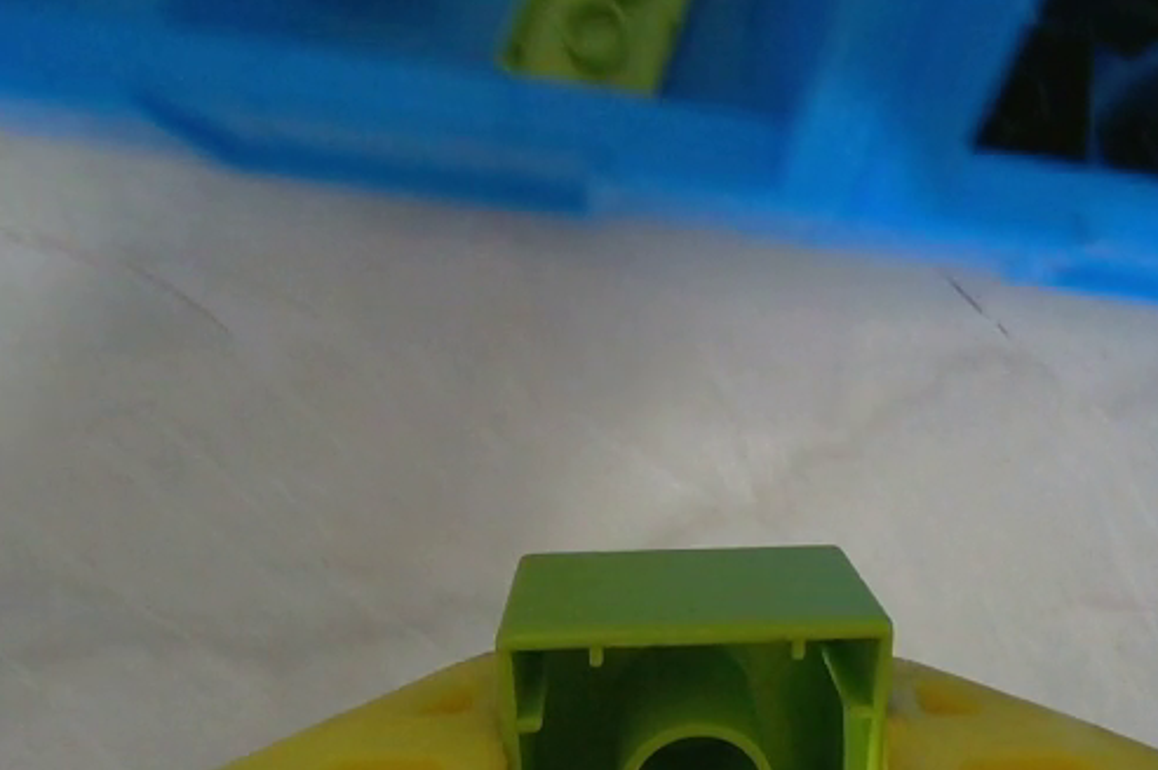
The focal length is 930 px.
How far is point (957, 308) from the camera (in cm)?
21.0
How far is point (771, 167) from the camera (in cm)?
14.7
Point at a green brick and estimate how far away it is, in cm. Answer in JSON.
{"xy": [696, 691], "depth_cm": 8.3}
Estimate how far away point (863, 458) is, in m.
0.21
